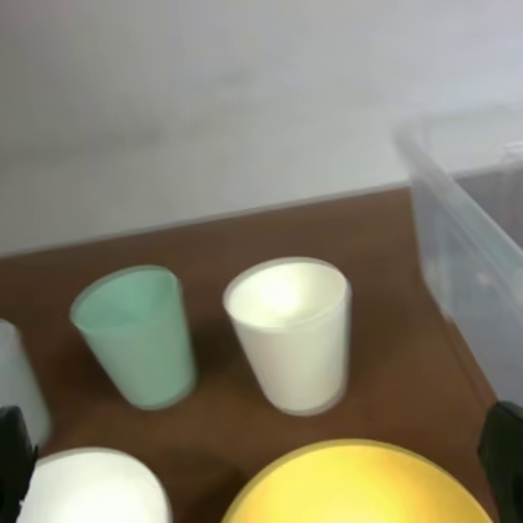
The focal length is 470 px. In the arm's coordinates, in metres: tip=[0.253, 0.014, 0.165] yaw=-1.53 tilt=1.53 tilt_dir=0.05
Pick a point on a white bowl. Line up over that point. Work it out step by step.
White bowl: at (93, 485)
Spot straight below the gripper: below the picture
Error right in the picture ≈ -0.120 m
Error up in the picture ≈ 0.102 m
Picture right, in the arm's axes = (cos(yaw), sin(yaw)) = (cos(-1.53), sin(-1.53)) = (0.041, -0.999)
Picture up, in the arm's axes = (-sin(yaw), cos(yaw)) = (0.999, 0.041)
Move = error right · picture right + error up · picture up = -0.120 · (0.041, -0.999) + 0.102 · (0.999, 0.041) = (0.097, 0.124) m
Target = tip + move = (0.253, 0.014) + (0.097, 0.124) = (0.350, 0.138) m
Length of the move = √(0.097² + 0.124²) = 0.157 m
Lined up to begin with (within 0.02 m)? 0.157 ≥ 0.02, so no
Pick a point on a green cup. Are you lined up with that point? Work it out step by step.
Green cup: at (125, 313)
Spot straight below the gripper: below the picture
Error right in the picture ≈ -0.129 m
Error up in the picture ≈ 0.238 m
Picture right, in the arm's axes = (cos(yaw), sin(yaw)) = (cos(-1.53), sin(-1.53)) = (0.041, -0.999)
Picture up, in the arm's axes = (-sin(yaw), cos(yaw)) = (0.999, 0.041)
Move = error right · picture right + error up · picture up = -0.129 · (0.041, -0.999) + 0.238 · (0.999, 0.041) = (0.232, 0.139) m
Target = tip + move = (0.253, 0.014) + (0.232, 0.139) = (0.485, 0.153) m
Length of the move = √(0.232² + 0.139²) = 0.270 m
Lined up (within 0.02 m)? 0.270 ≥ 0.02, so no
